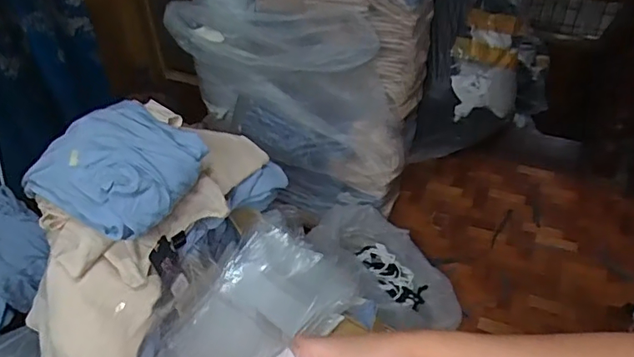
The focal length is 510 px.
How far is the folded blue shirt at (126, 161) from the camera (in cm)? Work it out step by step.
Edges: (53, 140), (172, 208)
Actual size ~ 20.1 cm
Size in the image = sqrt((172 - 53)**2 + (208 - 140)**2) = 137 px
Distance from the camera = focal length * actual size / size in the image = 510 * 20.1 / 137 = 74.8 cm
